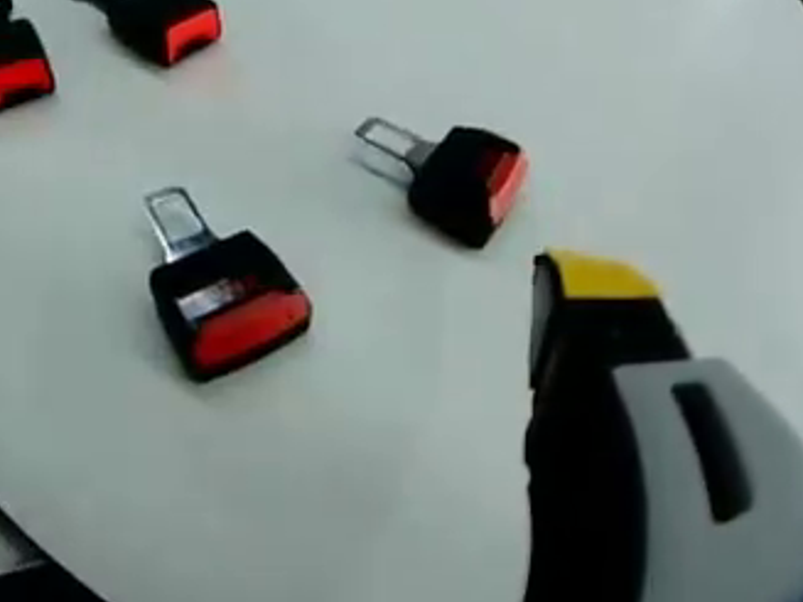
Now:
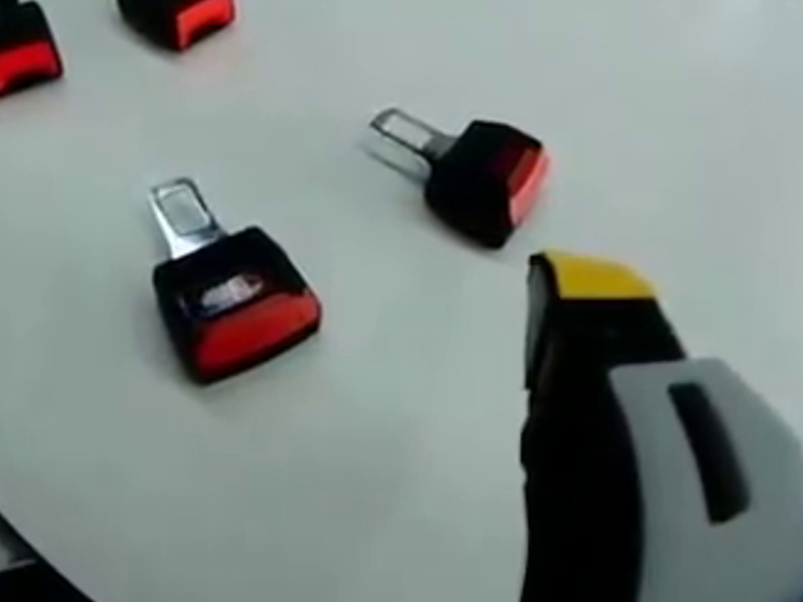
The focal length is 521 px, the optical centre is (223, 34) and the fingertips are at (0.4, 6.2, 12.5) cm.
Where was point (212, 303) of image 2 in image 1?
[206, 303]
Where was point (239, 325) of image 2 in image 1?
[233, 324]
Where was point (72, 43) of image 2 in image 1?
[63, 58]
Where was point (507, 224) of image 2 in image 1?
[488, 225]
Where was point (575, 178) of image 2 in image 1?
[553, 180]
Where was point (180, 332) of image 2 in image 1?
[177, 332]
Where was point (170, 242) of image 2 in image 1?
[165, 247]
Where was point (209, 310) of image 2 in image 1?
[204, 310]
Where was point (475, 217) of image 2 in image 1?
[457, 219]
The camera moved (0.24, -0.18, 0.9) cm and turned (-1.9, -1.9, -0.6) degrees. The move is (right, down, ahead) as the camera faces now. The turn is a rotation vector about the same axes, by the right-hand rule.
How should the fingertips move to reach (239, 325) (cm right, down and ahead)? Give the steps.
Match in image 1: (233, 324)
Lens distortion: large, but it has little effect on this depth
Without the rotation = (233, 324) rotated by (1.9, 1.9, 0.6) degrees = (247, 302)
Disparity in y = 302 - 325 = -23 px
Pixels from centre = 302 - 34 = 268 px
Depth = (focal length · move down - pixels from centre · move ahead) / disparity = (521 · (-0.18) - 268 · 0.9) / (-23) = (-93.78 - 241.2) / (-23) = -334.98 / (-23) = 14.6 cm
Right of the camera ≈ 0.5 cm
Down from the camera ≈ 9.2 cm
Offset = (right, down, depth) - fingertips = (0.5, 9.2, 14.6) - (0.4, 6.2, 12.5) = (0.1, 3.0, 2.1) cm
Between the fingers? no
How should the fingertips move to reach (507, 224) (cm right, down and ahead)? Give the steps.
Match in image 1: (488, 225)
Lens distortion: too large to triangulate
Estimated depth ≈ 17.9 cm
Right of the camera ≈ 11.5 cm
Down from the camera ≈ 7.7 cm
Offset = (right, down, depth) - fingertips = (11.5, 7.7, 17.9) - (0.4, 6.2, 12.5) = (11.1, 1.5, 5.4) cm
Between the fingers? no
